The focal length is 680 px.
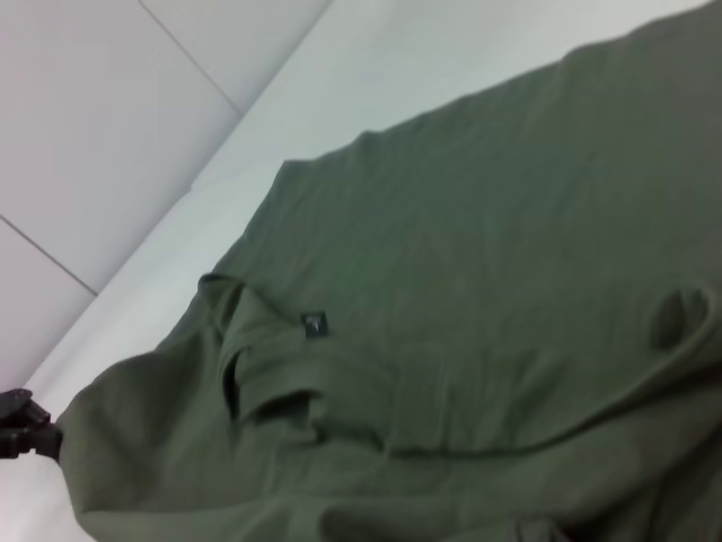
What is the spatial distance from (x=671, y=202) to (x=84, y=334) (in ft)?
2.441

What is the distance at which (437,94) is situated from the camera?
0.621 metres

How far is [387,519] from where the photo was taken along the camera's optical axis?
11.06 inches

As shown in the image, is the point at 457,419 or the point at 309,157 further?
the point at 309,157

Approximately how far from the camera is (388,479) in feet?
1.028

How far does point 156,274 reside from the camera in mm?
835

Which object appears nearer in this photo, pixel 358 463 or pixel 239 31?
pixel 358 463

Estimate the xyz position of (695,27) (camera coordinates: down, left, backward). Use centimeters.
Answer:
(-14.6, -19.5, -41.0)

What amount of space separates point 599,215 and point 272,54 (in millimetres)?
969

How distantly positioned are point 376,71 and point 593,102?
42.0 cm

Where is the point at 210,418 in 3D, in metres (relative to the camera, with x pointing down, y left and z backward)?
(0.097, 0.106, -0.462)

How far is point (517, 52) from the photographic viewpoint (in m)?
0.565

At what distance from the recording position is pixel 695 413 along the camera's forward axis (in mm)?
240

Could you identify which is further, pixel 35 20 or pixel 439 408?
pixel 35 20

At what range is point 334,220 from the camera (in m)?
0.572

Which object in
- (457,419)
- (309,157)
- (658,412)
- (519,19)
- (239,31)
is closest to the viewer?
(658,412)

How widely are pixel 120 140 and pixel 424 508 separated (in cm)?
88.0

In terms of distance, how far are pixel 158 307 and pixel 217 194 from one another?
0.220 meters

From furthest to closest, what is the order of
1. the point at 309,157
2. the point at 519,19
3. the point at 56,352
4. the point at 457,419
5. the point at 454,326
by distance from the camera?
1. the point at 56,352
2. the point at 309,157
3. the point at 519,19
4. the point at 454,326
5. the point at 457,419

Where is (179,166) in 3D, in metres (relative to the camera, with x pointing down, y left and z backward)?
(-0.168, 0.293, -1.073)

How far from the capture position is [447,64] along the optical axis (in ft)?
2.154

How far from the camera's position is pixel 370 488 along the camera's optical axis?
0.317 m

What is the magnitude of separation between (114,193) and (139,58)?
0.213 metres
